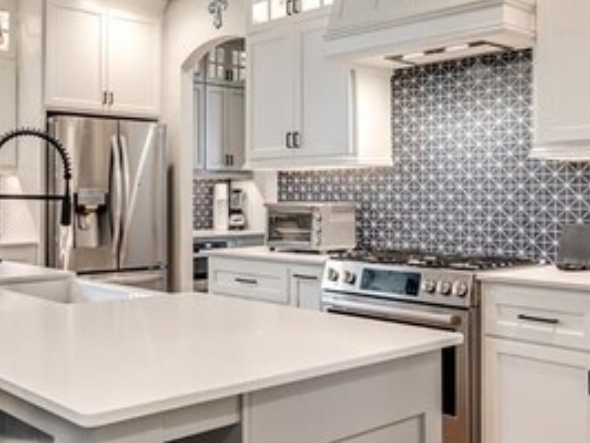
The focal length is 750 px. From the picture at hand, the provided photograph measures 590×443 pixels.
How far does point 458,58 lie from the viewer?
395cm

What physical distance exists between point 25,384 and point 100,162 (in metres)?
3.88

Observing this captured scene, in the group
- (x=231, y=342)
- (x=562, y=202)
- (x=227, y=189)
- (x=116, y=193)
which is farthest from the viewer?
(x=227, y=189)

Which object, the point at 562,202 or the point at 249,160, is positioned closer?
the point at 562,202

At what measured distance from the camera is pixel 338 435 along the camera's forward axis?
1.62 meters

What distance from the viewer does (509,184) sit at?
152 inches

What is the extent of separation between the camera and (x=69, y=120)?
4.91 metres

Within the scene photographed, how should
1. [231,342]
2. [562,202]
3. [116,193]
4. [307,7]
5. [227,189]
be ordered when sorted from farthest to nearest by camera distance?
[227,189]
[116,193]
[307,7]
[562,202]
[231,342]

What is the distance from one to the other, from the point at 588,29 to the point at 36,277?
2439 millimetres

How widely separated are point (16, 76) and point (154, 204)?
1.35 metres

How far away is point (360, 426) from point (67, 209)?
139cm

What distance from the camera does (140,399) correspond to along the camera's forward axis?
1.23 meters

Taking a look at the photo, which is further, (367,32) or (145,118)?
(145,118)

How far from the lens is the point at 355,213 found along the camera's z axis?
449 cm

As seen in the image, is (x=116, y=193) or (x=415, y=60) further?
(x=116, y=193)

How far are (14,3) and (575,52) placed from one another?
369 cm

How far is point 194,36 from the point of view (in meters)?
5.32

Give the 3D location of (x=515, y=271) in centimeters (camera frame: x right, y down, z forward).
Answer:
(89, 20, 335)

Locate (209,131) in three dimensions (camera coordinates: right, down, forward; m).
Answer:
(-0.81, -0.84, 6.92)

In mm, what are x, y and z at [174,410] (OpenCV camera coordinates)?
(-215, 329, 1314)

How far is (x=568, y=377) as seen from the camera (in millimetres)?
3043

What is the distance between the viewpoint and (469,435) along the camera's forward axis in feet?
10.9

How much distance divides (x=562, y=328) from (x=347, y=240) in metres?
1.55
